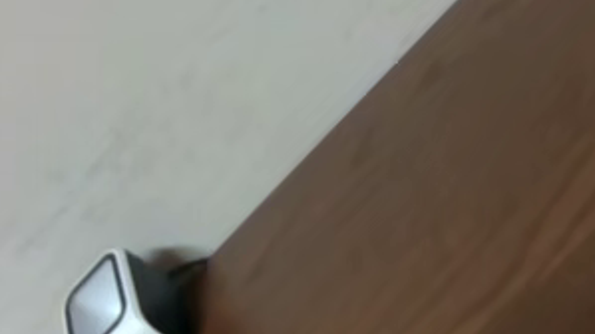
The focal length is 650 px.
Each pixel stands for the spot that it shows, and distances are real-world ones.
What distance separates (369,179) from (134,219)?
0.825ft

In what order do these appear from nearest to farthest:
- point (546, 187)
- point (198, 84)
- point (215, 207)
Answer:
point (546, 187), point (198, 84), point (215, 207)

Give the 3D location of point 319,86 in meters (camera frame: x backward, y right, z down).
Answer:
(-0.603, 0.022, -0.075)

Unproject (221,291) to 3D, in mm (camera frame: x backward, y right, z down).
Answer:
(-583, -64, 109)

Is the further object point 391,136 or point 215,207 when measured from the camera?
point 215,207

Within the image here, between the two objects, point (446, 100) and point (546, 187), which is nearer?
point (546, 187)

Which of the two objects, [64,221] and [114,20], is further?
[64,221]

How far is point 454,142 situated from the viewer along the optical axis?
43.9 centimetres

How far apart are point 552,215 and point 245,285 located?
0.300 m

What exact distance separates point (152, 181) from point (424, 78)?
0.887ft

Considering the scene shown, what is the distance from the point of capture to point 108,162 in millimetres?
613

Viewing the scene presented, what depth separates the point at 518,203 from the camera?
1.146 feet

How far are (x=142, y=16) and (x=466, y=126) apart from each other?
0.294 metres

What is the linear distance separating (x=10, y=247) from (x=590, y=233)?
528 mm

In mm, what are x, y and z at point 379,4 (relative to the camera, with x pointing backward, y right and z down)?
(-579, 75, -147)

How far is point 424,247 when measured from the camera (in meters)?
0.392

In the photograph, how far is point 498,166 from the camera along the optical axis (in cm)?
38.6

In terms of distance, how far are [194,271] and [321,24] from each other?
269 mm

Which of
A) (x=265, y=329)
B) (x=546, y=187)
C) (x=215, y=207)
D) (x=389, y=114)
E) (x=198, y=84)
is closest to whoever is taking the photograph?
(x=546, y=187)

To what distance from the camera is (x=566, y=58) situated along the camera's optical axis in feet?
1.299

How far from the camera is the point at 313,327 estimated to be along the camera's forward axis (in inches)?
17.22

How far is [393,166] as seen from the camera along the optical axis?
0.487m

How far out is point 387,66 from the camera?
1.972ft
